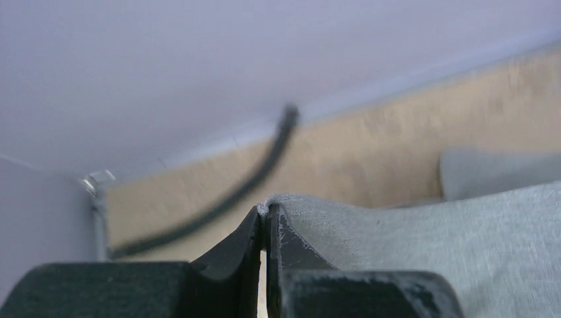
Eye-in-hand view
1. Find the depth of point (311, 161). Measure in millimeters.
About 500 mm
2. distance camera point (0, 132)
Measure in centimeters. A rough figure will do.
About 35 cm
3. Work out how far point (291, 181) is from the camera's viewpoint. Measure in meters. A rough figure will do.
About 0.49 m
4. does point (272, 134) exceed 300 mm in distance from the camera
Yep
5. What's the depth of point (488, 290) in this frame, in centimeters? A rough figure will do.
About 33 cm
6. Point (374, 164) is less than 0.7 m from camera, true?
Yep
